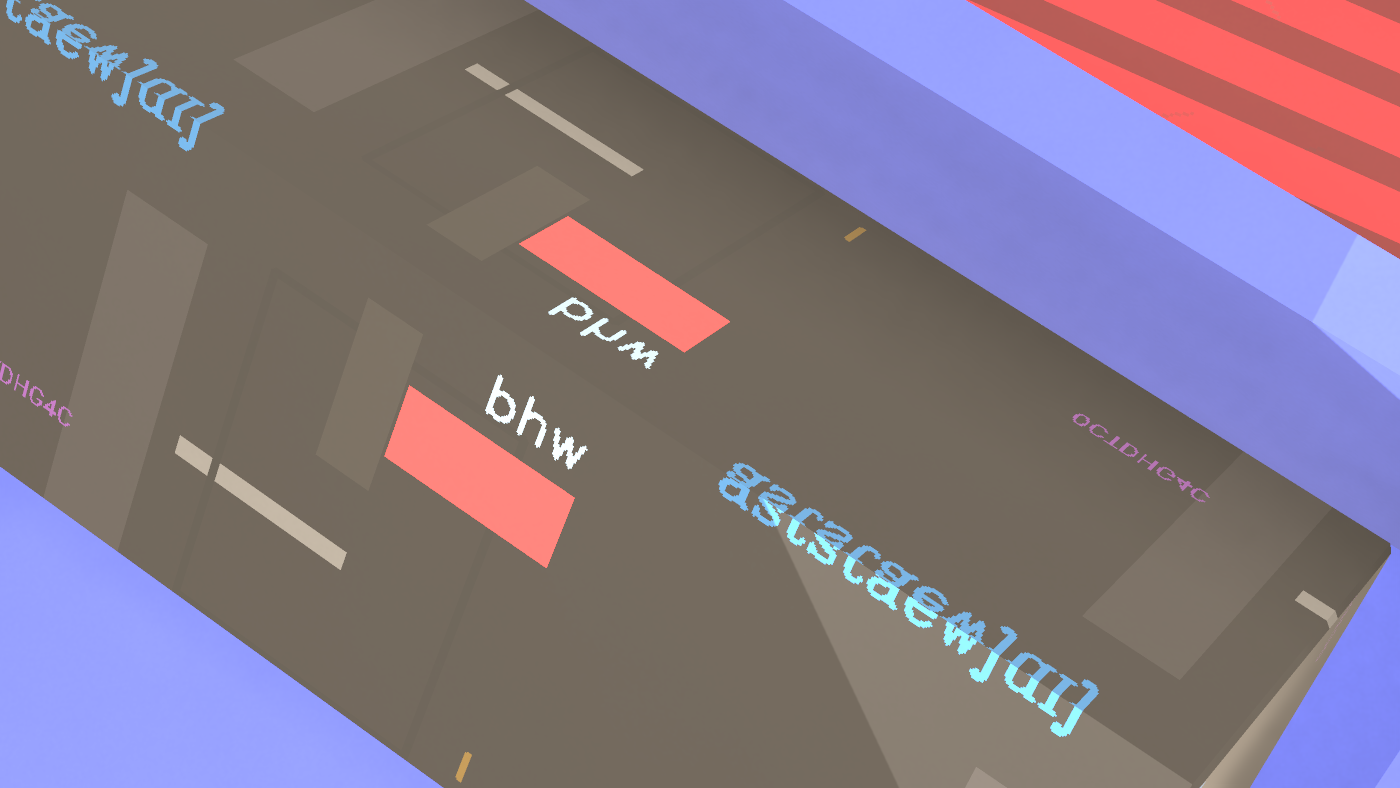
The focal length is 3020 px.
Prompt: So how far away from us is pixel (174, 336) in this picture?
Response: 40.9 centimeters

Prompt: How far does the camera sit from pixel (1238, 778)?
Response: 40.1 centimeters

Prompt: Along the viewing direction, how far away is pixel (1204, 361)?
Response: 44.0 centimeters

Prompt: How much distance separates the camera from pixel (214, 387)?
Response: 40.9 centimeters

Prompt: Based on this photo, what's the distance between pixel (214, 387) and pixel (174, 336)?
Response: 0.9 centimeters

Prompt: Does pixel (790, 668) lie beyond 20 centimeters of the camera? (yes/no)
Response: yes

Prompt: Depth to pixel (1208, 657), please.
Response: 37.3 centimeters

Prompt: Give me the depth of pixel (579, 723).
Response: 39.7 centimeters

